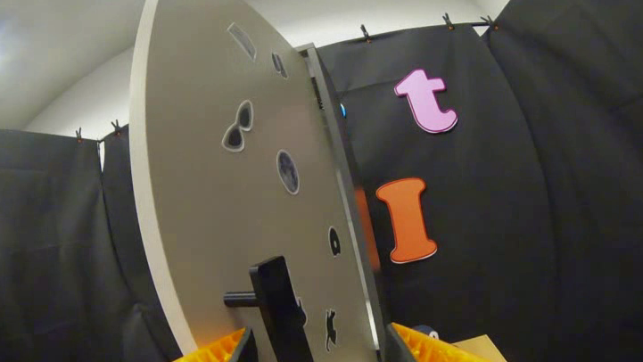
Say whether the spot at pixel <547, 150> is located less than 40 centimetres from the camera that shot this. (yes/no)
No.
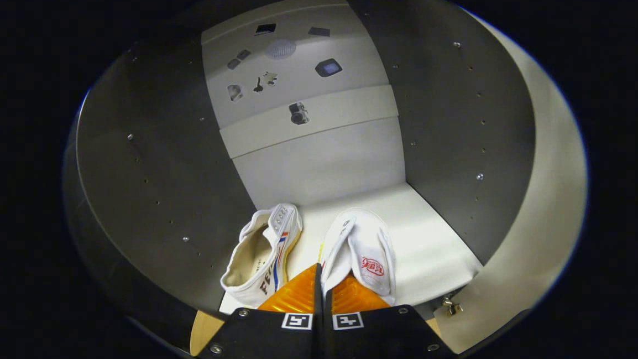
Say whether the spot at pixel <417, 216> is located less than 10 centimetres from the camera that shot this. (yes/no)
No.
